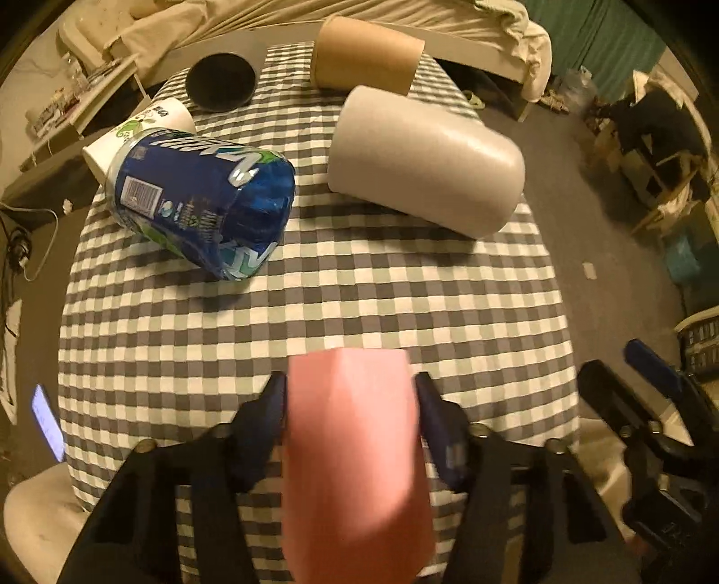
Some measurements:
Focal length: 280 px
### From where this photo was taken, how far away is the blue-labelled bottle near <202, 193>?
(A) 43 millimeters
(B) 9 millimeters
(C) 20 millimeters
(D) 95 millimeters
(D)

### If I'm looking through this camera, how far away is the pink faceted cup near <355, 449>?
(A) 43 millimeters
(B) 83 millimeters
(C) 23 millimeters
(B)

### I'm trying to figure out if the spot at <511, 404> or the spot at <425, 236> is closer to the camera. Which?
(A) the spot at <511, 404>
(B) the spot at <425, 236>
(A)

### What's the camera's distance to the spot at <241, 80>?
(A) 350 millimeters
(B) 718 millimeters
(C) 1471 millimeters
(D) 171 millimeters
(D)

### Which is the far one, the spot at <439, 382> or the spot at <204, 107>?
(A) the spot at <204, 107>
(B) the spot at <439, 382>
(A)

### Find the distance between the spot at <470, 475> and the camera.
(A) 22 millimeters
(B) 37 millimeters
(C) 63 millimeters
(C)

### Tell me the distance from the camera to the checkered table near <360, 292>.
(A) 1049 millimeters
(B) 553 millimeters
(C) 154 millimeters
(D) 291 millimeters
(C)

